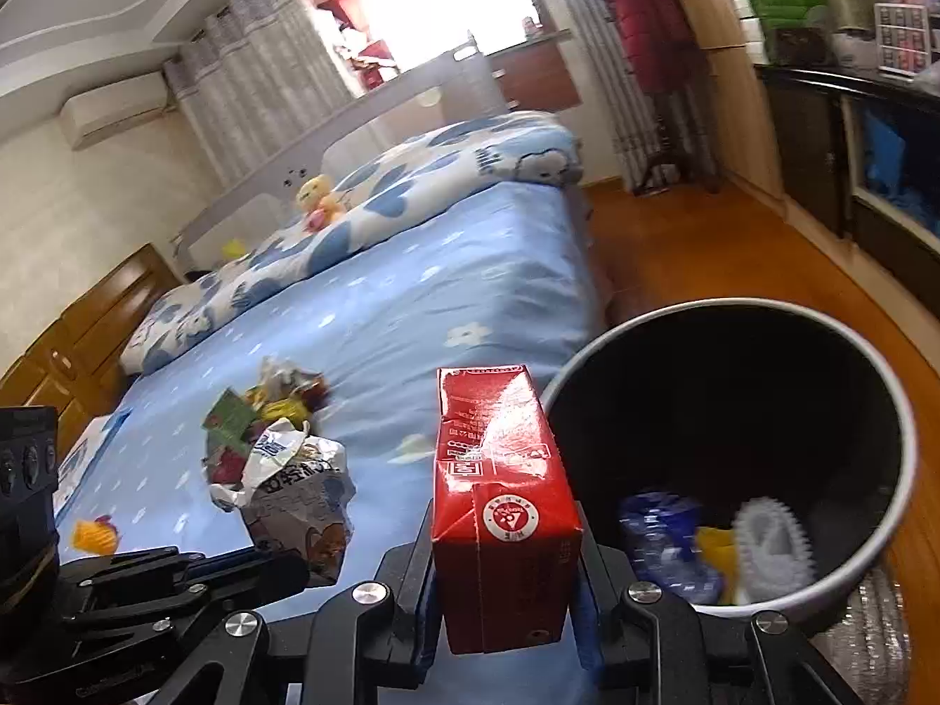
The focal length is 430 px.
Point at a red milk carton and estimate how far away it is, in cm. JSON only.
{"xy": [500, 480], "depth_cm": 9.7}
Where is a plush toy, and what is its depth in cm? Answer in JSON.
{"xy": [317, 195], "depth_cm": 117.5}
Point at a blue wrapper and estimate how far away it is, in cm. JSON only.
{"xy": [655, 529], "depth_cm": 25.4}
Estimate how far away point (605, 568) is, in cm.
8.9
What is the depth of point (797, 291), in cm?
102.6
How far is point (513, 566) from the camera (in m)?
0.087
